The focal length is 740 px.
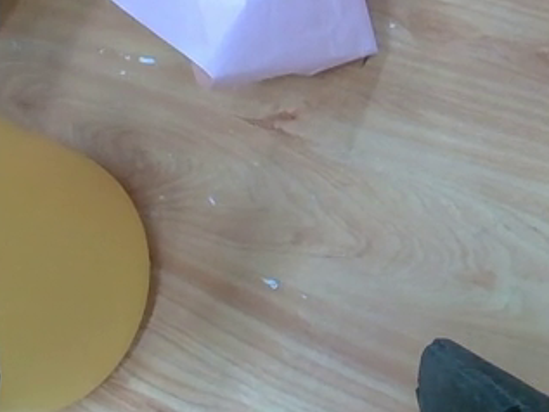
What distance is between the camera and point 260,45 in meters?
0.263

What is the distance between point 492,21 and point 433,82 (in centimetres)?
3.3

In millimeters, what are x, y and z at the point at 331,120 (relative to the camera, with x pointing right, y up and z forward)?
(24, 36, 321)

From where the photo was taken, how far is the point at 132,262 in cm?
30.8

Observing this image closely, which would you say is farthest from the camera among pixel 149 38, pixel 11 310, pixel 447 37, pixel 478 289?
pixel 149 38

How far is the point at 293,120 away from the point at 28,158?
11.6 centimetres

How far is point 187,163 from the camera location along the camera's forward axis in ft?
1.108

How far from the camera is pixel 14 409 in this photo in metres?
0.279

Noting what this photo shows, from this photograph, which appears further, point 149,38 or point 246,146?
point 149,38

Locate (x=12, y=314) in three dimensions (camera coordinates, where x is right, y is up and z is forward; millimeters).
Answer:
(-89, -37, 246)

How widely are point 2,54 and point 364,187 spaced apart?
0.207 m

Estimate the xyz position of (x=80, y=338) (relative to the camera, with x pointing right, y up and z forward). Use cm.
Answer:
(-7.6, -5.1, 28.2)

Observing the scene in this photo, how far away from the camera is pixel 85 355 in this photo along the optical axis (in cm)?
28.9

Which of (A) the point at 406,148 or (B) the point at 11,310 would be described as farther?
(A) the point at 406,148

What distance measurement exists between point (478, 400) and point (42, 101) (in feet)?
1.022

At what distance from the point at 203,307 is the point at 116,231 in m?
0.051

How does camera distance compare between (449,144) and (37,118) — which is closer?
(449,144)

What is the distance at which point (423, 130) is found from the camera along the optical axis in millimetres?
308

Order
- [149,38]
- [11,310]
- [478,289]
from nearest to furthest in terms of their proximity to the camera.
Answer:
[11,310], [478,289], [149,38]

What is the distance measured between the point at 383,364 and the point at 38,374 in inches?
5.23

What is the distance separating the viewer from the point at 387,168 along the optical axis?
30.9 centimetres

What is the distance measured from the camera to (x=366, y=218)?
307 mm

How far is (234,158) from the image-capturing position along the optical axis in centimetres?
33.1
